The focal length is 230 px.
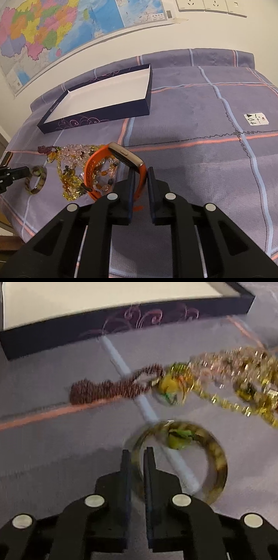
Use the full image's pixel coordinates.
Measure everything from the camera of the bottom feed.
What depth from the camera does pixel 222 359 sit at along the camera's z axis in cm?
20.7

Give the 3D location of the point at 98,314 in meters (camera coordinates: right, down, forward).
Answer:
(-0.034, -0.090, 0.178)

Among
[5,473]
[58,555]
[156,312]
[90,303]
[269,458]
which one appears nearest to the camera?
[58,555]

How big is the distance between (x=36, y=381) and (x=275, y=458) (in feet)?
0.641

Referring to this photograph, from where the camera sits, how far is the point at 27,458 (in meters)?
0.133

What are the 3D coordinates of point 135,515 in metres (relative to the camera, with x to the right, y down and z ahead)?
(-0.002, 0.055, 0.127)

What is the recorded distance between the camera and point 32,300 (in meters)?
0.221

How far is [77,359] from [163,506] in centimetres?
14.4

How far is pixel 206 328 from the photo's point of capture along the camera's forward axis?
0.232 m

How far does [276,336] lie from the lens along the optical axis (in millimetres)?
250

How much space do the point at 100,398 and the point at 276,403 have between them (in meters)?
0.150

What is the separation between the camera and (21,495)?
12.0 cm

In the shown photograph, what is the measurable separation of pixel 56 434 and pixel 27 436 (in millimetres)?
20

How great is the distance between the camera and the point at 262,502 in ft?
0.449

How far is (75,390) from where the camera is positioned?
0.539ft

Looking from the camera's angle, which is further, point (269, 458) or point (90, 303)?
point (90, 303)

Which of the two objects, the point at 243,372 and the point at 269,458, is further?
the point at 243,372
